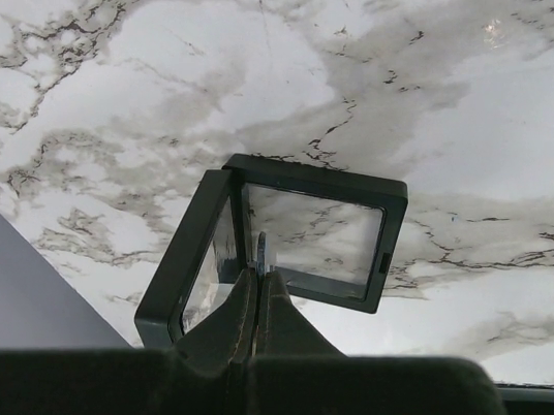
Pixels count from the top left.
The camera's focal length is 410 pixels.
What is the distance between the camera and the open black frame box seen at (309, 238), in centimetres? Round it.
18 cm
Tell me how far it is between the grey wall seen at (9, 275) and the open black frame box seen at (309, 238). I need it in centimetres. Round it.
22 cm
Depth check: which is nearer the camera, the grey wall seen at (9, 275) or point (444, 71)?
Point (444, 71)
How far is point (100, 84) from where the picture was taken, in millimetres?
159 mm
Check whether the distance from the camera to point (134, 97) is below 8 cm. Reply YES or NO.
NO
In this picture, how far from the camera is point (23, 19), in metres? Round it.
0.15 m
